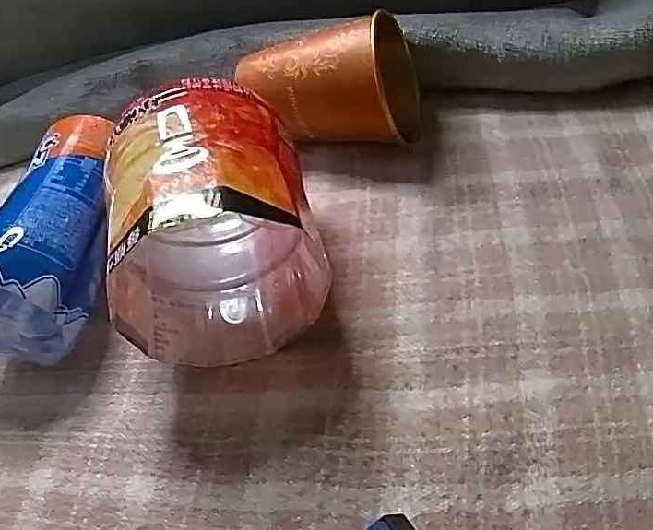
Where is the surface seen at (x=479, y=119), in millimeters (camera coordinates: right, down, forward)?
(89, -83, 308)

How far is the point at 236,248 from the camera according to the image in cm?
18.0

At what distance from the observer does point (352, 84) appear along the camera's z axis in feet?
0.861

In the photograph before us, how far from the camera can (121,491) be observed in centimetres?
18.6

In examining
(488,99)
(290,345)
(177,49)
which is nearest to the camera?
(290,345)

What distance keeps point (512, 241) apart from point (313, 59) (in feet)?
0.414

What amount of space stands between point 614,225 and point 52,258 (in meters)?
0.248

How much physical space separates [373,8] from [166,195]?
0.817 feet

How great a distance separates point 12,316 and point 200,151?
106mm

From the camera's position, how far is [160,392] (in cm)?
21.8

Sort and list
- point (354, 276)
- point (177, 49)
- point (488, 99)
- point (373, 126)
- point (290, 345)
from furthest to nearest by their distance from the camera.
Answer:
point (177, 49) > point (488, 99) > point (373, 126) > point (354, 276) > point (290, 345)

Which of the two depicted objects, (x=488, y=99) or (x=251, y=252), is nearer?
(x=251, y=252)

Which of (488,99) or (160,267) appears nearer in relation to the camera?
(160,267)

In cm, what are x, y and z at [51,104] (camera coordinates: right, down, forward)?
(-18.9, -12.3, 36.6)

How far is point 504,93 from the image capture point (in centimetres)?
32.2

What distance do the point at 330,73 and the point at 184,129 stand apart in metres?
0.095

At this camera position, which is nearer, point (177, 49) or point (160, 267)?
point (160, 267)

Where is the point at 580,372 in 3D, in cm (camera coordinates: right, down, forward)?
(9.5, 3.4, 19.1)

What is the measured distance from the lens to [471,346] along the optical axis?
0.208 m

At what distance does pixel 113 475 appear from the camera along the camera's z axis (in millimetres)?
192

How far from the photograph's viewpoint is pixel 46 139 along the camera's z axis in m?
0.271

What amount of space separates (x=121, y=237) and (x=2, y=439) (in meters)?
0.118

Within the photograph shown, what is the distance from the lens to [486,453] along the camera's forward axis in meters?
0.176
